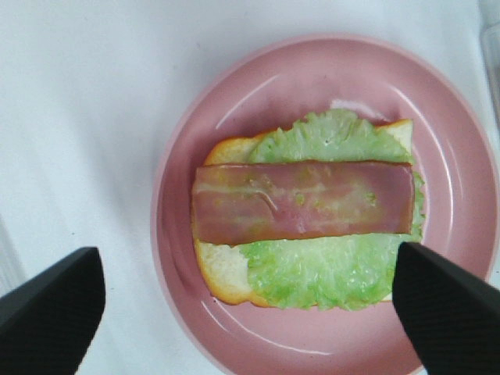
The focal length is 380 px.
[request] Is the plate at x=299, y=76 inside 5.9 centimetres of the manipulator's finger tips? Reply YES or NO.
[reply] NO
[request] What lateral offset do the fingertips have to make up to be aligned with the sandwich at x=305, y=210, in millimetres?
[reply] right 33 millimetres
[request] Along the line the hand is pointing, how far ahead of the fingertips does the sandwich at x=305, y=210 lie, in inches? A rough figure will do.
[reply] 4 inches
